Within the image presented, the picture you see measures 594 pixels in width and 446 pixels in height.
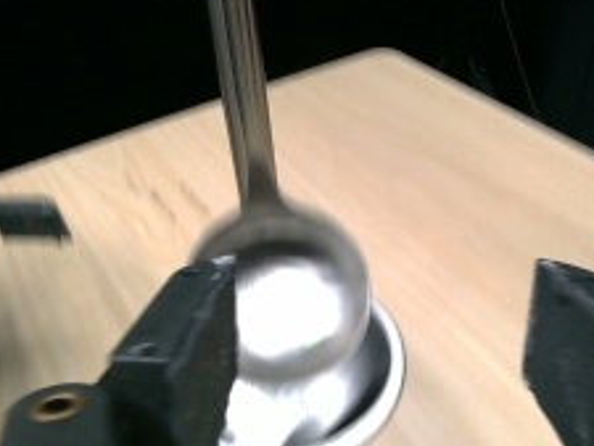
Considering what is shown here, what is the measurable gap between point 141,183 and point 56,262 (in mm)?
104

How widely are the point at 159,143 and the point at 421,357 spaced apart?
1.089 ft

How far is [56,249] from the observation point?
448mm

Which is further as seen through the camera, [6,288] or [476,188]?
[476,188]

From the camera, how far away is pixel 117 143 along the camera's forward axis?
559 mm

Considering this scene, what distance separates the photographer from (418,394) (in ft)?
1.061

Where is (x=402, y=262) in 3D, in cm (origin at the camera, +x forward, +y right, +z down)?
(40.5, 7.6, 2.8)

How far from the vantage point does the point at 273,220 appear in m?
0.283

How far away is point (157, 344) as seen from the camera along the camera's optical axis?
7.2cm

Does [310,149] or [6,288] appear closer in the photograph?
[6,288]

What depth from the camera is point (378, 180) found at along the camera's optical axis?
0.481 metres

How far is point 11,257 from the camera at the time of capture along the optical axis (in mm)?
447

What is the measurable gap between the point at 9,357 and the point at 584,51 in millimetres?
1299

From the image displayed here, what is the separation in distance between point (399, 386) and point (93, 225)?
0.912 feet

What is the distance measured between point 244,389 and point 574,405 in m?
0.268

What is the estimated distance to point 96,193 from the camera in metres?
0.500

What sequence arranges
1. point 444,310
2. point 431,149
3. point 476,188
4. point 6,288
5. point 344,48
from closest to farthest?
1. point 444,310
2. point 6,288
3. point 476,188
4. point 431,149
5. point 344,48

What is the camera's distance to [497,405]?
314mm

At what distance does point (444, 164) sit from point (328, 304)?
241 mm

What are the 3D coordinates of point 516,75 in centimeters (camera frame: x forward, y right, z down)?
(144.2, 55.5, -37.3)

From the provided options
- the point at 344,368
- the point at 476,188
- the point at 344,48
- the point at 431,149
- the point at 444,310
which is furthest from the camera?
the point at 344,48

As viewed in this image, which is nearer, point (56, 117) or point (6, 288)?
point (6, 288)

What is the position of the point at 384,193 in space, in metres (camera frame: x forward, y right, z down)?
(0.466, 0.071, -0.023)
